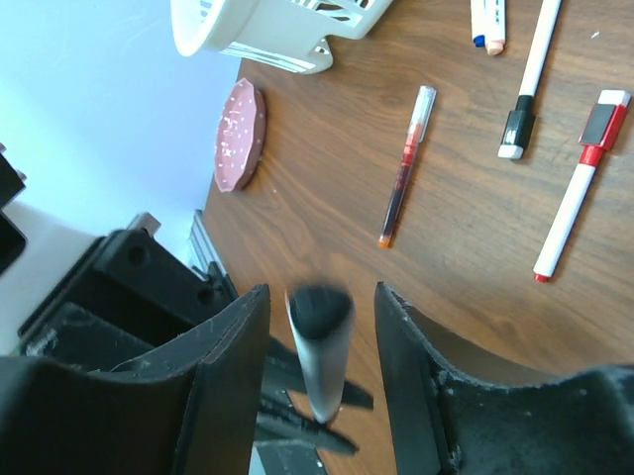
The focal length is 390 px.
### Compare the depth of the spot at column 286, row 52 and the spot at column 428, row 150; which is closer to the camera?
The spot at column 428, row 150

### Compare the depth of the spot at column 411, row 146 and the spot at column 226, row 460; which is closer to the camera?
The spot at column 226, row 460

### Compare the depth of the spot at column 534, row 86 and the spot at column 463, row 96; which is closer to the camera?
The spot at column 534, row 86

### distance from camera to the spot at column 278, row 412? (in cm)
15.1 centimetres

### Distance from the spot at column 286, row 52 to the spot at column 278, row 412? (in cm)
37.2 centimetres

